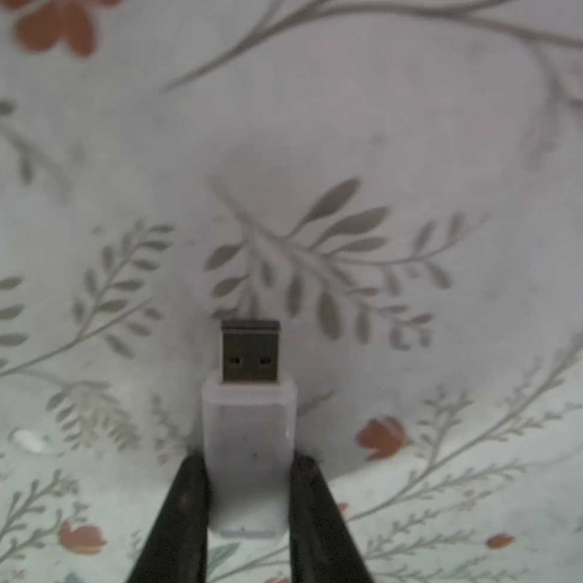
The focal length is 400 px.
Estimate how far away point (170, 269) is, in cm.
7.9
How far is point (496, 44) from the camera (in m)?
0.066
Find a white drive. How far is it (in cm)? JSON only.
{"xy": [248, 425], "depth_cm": 8.4}
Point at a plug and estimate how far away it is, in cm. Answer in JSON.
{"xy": [250, 349], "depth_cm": 8.3}
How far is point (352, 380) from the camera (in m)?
0.089
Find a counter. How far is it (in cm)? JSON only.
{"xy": [484, 153], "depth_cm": 7.2}
